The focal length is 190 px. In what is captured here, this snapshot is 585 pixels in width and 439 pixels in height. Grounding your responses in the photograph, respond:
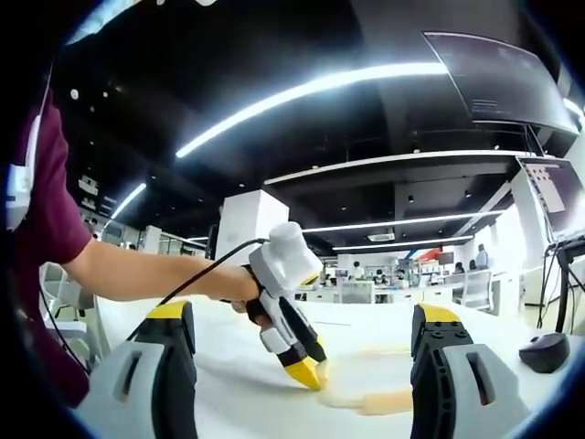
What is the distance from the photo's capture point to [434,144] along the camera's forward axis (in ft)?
7.823

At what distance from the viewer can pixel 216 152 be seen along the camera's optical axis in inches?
111.95

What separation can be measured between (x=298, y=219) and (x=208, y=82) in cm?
383.3

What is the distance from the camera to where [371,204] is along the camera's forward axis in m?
4.208

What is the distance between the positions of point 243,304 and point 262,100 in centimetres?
204.6

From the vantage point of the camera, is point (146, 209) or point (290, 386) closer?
point (290, 386)

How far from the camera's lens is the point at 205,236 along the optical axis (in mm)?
5417

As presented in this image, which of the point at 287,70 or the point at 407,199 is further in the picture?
the point at 407,199

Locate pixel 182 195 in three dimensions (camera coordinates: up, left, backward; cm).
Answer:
(66.3, 289.9, -394.6)

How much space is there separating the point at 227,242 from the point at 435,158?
160.08 inches

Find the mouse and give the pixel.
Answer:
[543,352]

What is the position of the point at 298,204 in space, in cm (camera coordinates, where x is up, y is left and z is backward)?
(41.7, 11.4, -434.2)

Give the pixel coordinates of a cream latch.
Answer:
(370,400)

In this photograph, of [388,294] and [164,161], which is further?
[164,161]

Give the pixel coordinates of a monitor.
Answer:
(558, 198)

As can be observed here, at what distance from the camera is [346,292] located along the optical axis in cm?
225.4

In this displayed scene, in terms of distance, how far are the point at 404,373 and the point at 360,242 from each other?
17.449ft

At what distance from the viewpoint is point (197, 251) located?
16.966 feet

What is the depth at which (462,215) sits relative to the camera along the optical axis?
3.998m

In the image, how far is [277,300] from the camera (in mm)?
215
